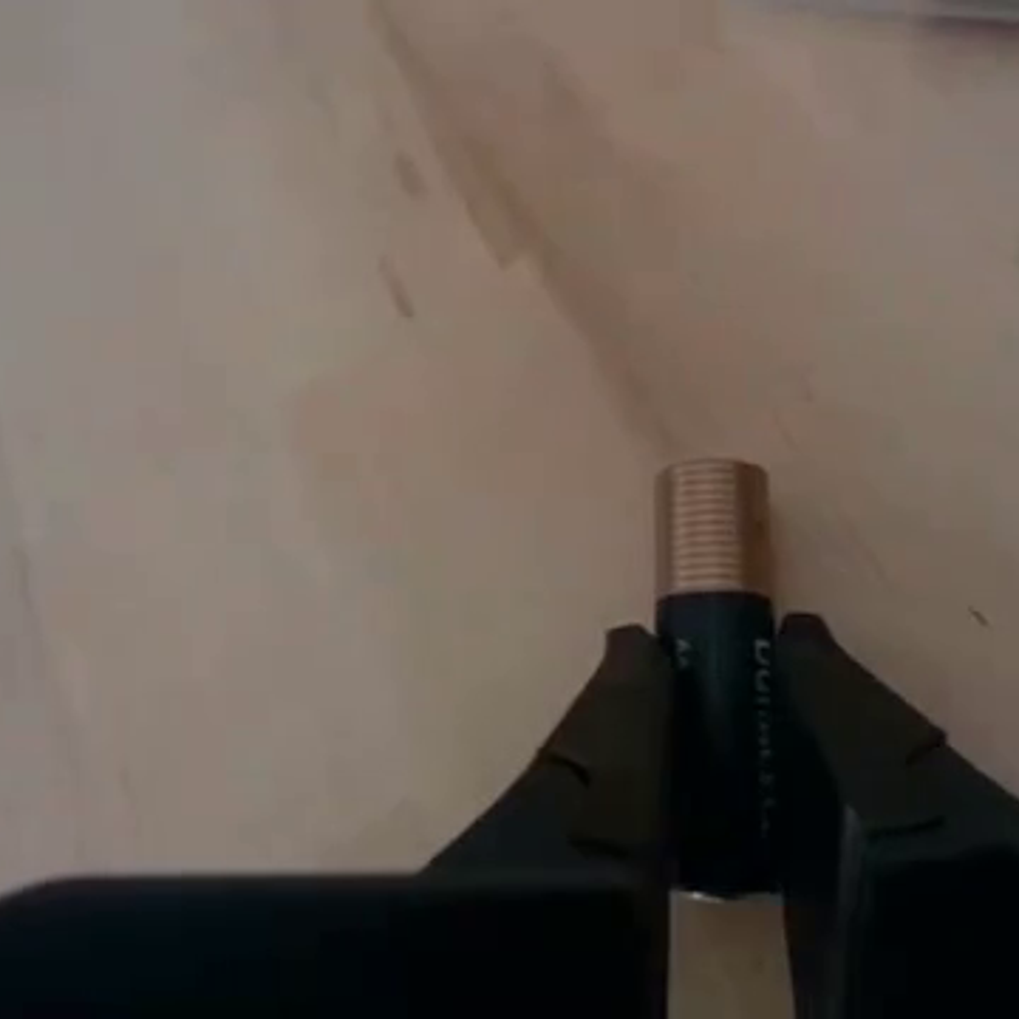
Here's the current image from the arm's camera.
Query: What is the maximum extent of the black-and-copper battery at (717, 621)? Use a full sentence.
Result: The length of the black-and-copper battery at (717, 621) is about 4.2 centimeters.
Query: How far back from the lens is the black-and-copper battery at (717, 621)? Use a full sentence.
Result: From the viewpoint of this photo, the black-and-copper battery at (717, 621) is 8.9 centimeters away.
